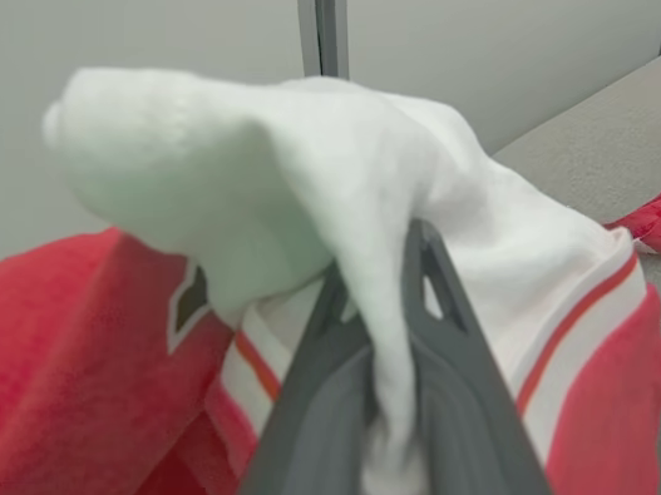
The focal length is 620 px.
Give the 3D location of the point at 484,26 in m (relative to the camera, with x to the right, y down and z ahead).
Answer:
(0.242, -0.346, 0.920)

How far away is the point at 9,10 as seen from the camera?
496mm

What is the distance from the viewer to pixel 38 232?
59.2cm

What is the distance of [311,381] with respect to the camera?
0.072 meters

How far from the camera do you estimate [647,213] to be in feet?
1.409

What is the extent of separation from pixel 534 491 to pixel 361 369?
0.077 feet

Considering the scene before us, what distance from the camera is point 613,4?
1.162 m

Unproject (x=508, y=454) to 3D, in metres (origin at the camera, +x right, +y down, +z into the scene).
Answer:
(0.019, 0.022, 0.064)

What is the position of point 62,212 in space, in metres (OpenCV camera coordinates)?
(-0.245, -0.034, 0.600)

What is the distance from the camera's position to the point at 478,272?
0.348 ft

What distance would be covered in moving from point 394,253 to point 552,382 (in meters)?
0.052

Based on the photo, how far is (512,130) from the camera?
3.667 feet

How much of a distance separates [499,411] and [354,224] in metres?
0.027

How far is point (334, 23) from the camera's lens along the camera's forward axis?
723mm

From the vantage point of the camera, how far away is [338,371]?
0.239 feet
